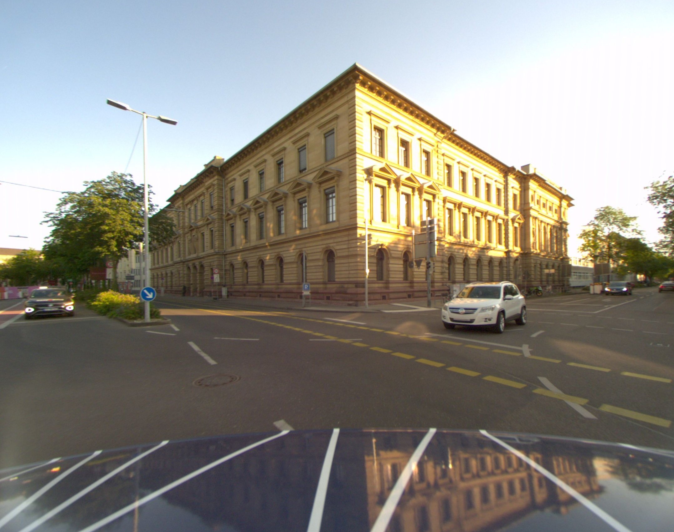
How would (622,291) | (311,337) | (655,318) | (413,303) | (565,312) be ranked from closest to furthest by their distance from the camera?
(311,337), (655,318), (565,312), (413,303), (622,291)

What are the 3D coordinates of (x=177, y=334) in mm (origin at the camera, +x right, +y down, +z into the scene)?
(-5575, 2409, 9794)

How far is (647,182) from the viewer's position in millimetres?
30937

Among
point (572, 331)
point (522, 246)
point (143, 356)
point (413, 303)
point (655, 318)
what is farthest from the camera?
point (522, 246)

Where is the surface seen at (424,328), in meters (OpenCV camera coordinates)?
(3.34, 2.39, 10.69)

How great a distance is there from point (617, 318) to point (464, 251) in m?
18.0

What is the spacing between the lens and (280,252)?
2721 cm

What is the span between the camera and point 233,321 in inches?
538

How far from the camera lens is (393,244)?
22.6 m

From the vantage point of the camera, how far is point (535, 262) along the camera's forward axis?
39897mm

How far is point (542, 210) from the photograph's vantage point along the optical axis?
1676 inches

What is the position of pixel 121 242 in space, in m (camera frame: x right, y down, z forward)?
(-15.72, -1.65, 20.91)

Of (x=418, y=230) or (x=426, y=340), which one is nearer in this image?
(x=426, y=340)

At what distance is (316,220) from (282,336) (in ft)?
51.9

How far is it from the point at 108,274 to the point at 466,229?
34720 mm

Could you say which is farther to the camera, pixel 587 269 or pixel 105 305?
pixel 587 269

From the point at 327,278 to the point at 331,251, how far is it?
2212 mm

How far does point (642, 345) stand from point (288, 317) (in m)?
13.4

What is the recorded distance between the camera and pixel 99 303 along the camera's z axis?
18.4 meters

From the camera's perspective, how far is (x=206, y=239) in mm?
39515

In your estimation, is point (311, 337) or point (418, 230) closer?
point (311, 337)

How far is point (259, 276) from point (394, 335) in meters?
23.4

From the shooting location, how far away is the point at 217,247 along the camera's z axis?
3590cm
